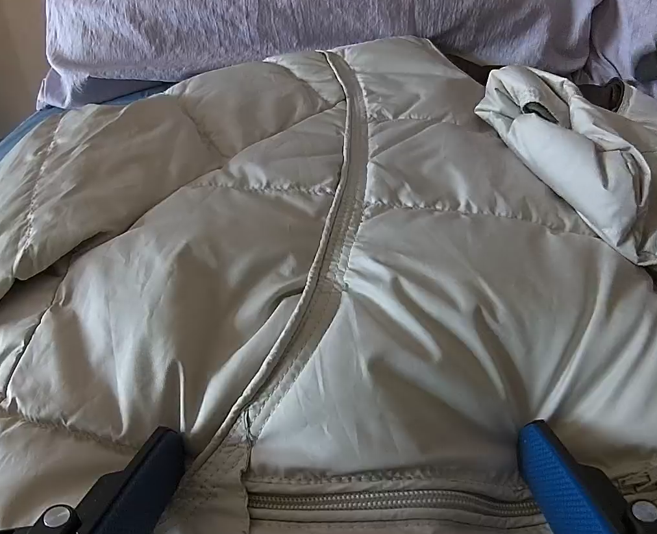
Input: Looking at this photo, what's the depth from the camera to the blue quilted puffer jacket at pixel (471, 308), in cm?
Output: not found
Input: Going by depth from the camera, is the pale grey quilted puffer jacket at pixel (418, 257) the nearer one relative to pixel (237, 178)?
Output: yes
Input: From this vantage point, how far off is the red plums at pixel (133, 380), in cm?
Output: no red plums in view
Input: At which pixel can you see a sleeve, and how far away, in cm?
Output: (567, 154), 14.3 cm
